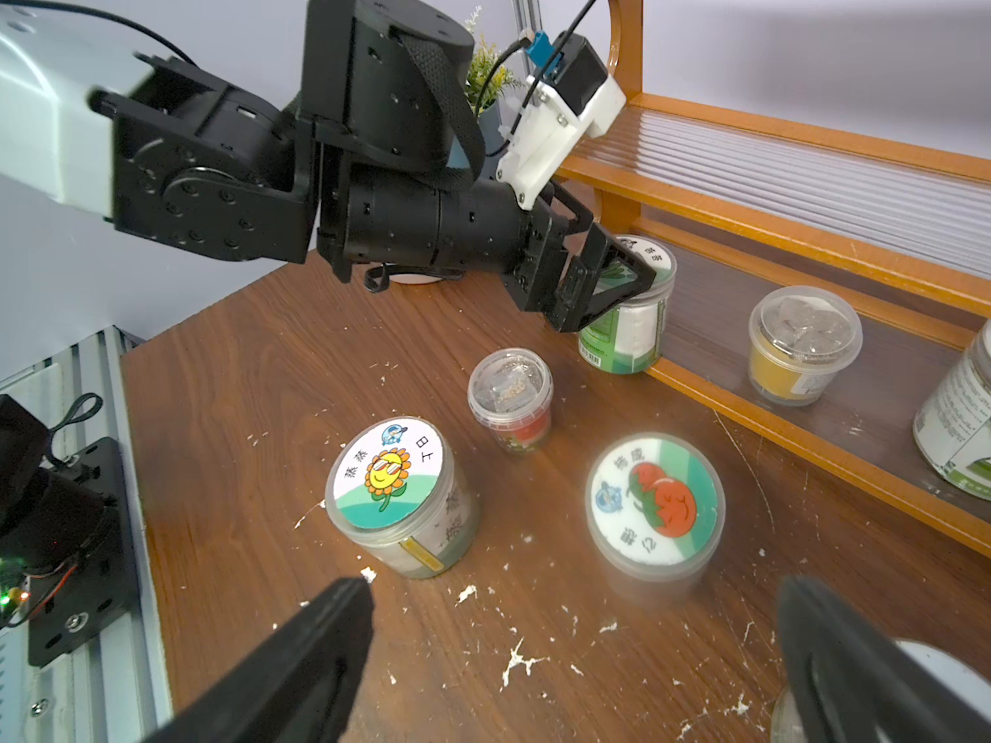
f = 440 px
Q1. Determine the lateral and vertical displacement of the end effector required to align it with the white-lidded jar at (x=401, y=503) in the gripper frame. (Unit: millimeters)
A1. left 100 mm and down 127 mm

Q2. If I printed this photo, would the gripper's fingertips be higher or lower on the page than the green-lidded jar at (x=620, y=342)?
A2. lower

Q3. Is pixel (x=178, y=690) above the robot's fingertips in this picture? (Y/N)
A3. N

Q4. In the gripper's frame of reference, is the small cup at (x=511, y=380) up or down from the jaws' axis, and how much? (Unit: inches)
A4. down 4.2 in

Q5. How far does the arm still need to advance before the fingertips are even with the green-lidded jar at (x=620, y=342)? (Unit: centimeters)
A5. 29.0 cm

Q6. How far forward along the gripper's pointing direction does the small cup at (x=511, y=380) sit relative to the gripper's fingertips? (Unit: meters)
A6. 0.271 m

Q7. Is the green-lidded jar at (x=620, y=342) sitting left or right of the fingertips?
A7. right

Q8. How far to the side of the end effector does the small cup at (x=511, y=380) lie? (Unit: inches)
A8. left 1.4 in

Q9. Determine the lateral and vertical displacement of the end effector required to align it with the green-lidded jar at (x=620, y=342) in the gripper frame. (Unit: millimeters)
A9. right 60 mm and down 80 mm

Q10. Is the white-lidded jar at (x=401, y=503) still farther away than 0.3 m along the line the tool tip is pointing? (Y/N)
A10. N

